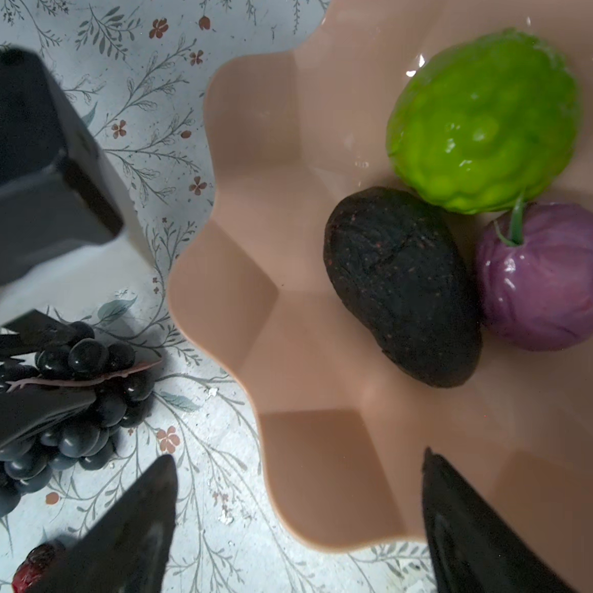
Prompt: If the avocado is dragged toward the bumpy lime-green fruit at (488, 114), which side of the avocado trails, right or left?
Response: left

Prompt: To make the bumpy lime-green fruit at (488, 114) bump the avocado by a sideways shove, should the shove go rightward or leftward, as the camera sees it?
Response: leftward

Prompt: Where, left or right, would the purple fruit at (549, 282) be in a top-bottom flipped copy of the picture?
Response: right

